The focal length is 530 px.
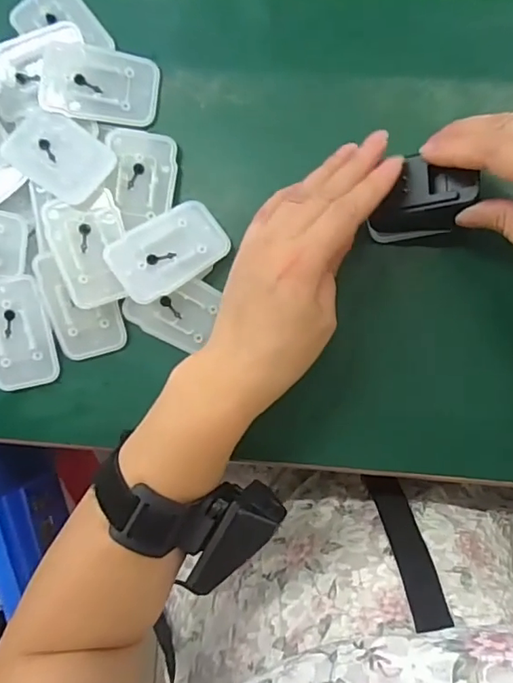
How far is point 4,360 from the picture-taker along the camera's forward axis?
35.3cm

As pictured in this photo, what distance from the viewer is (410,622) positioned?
29.9 cm

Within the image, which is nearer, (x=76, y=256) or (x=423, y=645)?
(x=423, y=645)

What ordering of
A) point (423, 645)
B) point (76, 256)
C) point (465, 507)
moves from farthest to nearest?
point (465, 507), point (76, 256), point (423, 645)

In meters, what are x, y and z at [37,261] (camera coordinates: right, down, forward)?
(-0.133, -0.049, 0.346)

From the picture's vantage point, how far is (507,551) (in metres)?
0.340

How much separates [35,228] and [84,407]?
11.6 cm

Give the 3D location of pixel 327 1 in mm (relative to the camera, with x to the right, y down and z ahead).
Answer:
(46, -215, 337)

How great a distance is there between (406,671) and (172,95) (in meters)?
0.349

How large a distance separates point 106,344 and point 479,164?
243 mm

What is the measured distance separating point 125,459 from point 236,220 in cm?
16.1

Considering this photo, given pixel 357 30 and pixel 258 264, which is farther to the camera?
pixel 357 30

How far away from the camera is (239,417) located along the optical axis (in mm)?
281

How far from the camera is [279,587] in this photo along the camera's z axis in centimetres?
35.5

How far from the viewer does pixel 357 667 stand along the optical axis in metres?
0.241

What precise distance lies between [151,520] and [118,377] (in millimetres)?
105

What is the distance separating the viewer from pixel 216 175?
1.138 feet

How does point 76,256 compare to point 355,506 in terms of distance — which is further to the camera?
point 355,506

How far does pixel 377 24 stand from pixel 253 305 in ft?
0.688

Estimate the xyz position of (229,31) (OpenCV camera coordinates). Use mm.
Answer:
(-16, -195, 342)

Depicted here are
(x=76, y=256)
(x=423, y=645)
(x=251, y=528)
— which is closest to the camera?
(x=423, y=645)

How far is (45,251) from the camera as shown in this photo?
0.344 meters

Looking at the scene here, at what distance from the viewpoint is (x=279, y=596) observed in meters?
0.349
